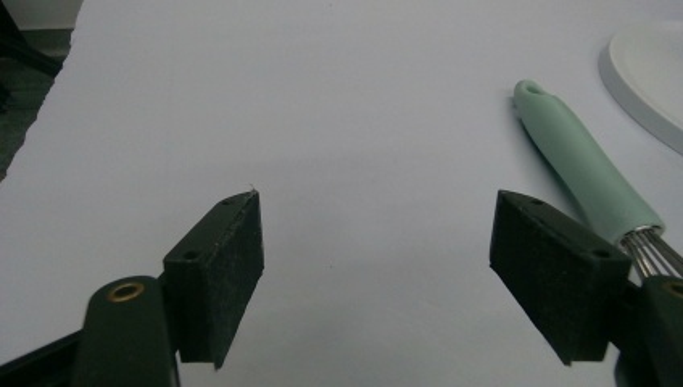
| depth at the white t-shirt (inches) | can't see any white t-shirt |
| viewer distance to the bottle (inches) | not in the image |
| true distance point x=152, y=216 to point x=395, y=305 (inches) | 4.6 |
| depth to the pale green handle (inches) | 6.6 |
